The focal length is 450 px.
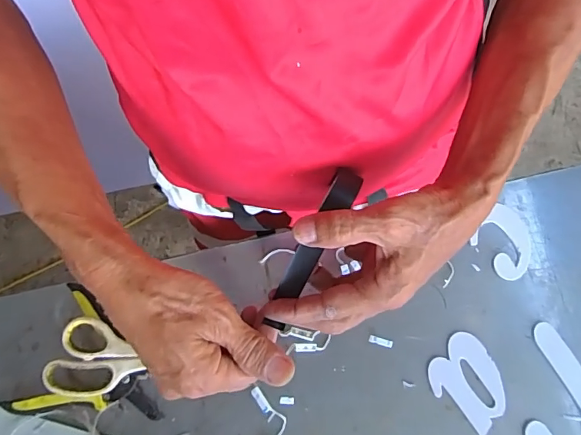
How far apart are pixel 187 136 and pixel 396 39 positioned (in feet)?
0.515

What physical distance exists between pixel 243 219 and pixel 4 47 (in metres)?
0.238

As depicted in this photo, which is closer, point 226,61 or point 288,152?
point 226,61

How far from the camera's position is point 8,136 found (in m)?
0.293

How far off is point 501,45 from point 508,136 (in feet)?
0.240

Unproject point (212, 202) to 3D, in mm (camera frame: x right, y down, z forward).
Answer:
(-78, -16, 468)

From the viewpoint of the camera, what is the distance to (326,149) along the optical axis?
1.007ft

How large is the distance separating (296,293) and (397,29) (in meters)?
0.194

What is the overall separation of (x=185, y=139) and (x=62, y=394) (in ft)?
1.057

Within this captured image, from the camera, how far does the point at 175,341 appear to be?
0.280 m

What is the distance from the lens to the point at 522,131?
0.296 meters

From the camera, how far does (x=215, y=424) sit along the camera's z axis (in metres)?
0.486

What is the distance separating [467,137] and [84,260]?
27.0cm

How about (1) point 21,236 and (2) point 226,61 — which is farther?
(1) point 21,236

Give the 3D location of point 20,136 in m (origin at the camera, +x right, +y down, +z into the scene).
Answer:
(-0.167, -0.051, 0.296)

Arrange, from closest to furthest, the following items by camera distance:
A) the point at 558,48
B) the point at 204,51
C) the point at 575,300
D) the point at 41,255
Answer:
the point at 204,51 < the point at 558,48 < the point at 575,300 < the point at 41,255

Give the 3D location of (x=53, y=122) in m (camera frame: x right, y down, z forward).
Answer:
(-0.159, -0.065, 0.320)

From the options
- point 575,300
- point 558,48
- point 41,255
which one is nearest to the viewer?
point 558,48

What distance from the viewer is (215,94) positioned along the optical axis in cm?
27.7

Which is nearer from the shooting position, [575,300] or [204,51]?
[204,51]

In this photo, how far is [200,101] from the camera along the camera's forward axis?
0.915 feet

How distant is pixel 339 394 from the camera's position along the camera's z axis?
0.482m

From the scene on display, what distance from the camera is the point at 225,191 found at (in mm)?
362
